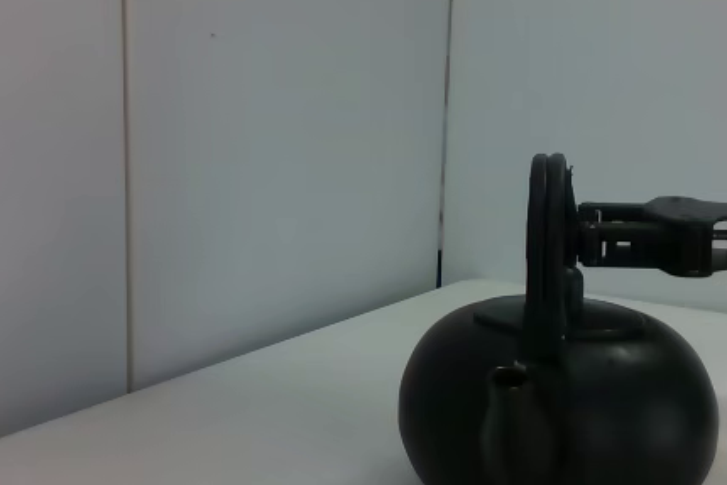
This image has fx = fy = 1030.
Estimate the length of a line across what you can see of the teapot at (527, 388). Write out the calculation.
Actual span ≈ 11.6 cm
Edges: (413, 465), (641, 313)
Apparent span = √((641 - 413)² + (465 - 313)²) = 274 px
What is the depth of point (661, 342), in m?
0.413
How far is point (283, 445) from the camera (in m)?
0.534
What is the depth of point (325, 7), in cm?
73.6
